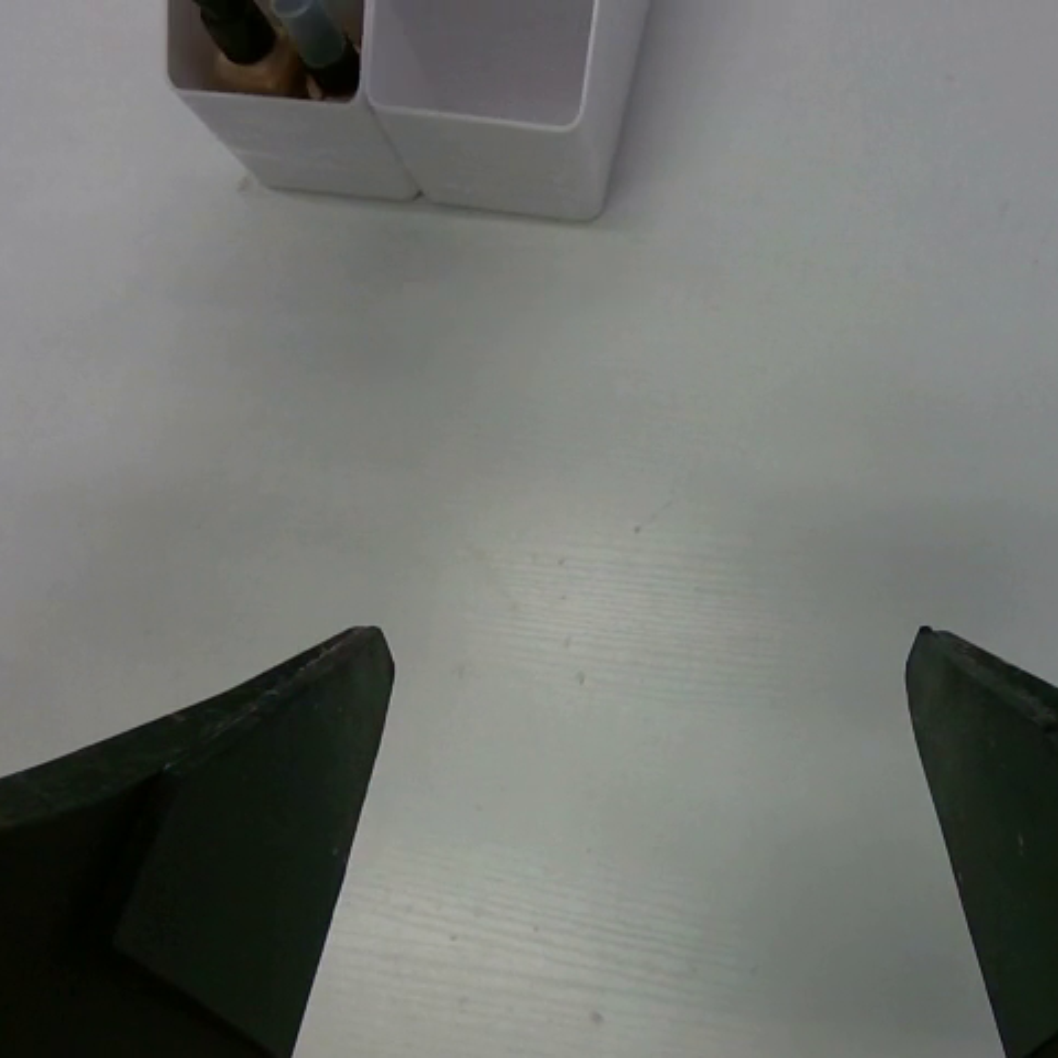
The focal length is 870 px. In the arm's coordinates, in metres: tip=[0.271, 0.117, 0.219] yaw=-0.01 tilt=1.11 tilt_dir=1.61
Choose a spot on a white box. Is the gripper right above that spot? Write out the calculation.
White box: pixel (497, 93)
Where the gripper would land: (703, 707)
Offset right in the image ≈ -0.090 m
Offset up in the image ≈ 0.278 m
Image right, in the arm's axes = (cos(yaw), sin(yaw)) = (cos(-0.01), sin(-0.01)) = (1.000, -0.010)
Image up, in the arm's axes = (-sin(yaw), cos(yaw)) = (0.010, 1.000)
Move = offset right × image right + offset up × image up = -0.090 × (1.000, -0.010) + 0.278 × (0.010, 1.000) = (-0.087, 0.279) m
Target = tip + move = (0.271, 0.117) + (-0.087, 0.279) = (0.184, 0.396) m
Length of the move = √((-0.087)² + 0.279²) = 0.292 m
Lined up (within 0.02 m)? 0.292 ≥ 0.02, so no
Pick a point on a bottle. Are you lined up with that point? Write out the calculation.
Bottle: pixel (256, 65)
Where the gripper would land: (703, 707)
Offset right in the image ≈ -0.187 m
Offset up in the image ≈ 0.271 m
Image right, in the arm's axes = (cos(yaw), sin(yaw)) = (cos(-0.01), sin(-0.01)) = (1.000, -0.010)
Image up, in the arm's axes = (-sin(yaw), cos(yaw)) = (0.010, 1.000)
Move = offset right × image right + offset up × image up = -0.187 × (1.000, -0.010) + 0.271 × (0.010, 1.000) = (-0.184, 0.273) m
Target = tip + move = (0.271, 0.117) + (-0.184, 0.273) = (0.087, 0.390) m
Length of the move = √((-0.184)² + 0.273²) = 0.329 m
Lined up (within 0.02 m)? 0.329 ≥ 0.02, so no
